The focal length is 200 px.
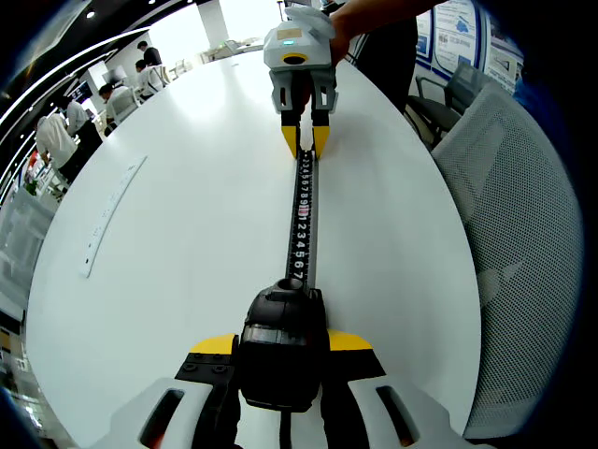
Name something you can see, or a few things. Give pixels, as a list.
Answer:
- mesh chair (523, 234)

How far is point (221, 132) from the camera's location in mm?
336

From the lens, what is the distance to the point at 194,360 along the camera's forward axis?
0.070 meters

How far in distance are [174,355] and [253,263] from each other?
0.444 ft

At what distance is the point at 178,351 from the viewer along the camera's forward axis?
0.156 meters

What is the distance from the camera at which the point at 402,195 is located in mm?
209

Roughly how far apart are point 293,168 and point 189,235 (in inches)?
6.24

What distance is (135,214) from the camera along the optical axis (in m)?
0.265

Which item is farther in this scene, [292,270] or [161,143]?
[161,143]

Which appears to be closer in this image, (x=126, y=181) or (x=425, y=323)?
(x=425, y=323)

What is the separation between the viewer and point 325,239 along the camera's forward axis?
196 mm

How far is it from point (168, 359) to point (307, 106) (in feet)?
1.559

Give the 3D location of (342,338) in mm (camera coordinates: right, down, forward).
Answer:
(28, 53, 91)

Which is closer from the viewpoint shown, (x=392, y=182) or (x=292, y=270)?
(x=292, y=270)

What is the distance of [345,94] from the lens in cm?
36.8

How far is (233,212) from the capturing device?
9.02 inches

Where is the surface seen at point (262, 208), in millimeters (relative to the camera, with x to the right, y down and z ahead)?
(-31, -33, 226)

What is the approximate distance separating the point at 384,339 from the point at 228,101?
1.952 ft
